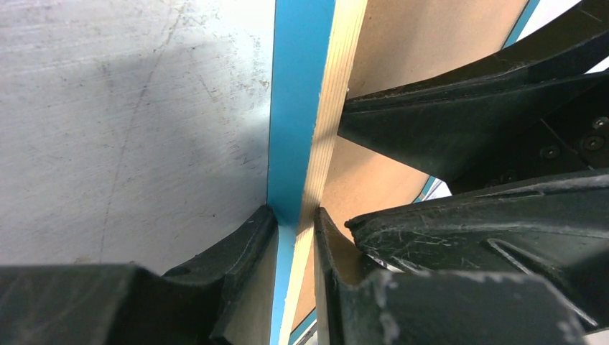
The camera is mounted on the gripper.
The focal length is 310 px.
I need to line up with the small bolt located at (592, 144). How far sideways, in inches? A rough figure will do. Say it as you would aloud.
five inches to the right
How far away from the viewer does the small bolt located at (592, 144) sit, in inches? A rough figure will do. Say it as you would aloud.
five inches
